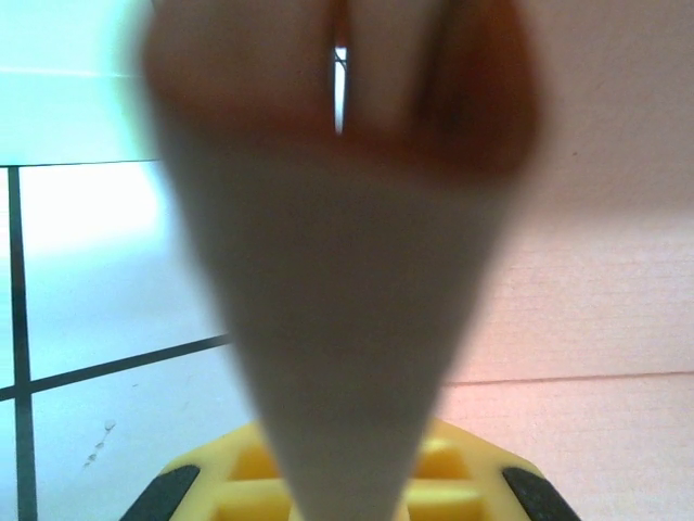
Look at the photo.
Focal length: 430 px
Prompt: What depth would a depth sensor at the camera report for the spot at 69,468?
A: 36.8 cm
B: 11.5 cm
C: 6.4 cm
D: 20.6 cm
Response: B

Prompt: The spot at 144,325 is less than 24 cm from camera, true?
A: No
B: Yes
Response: B

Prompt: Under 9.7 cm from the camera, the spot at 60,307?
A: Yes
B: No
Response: B

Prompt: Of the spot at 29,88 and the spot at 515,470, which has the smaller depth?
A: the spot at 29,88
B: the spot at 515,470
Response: B

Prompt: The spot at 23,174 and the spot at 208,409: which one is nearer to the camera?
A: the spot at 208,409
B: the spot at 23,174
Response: A

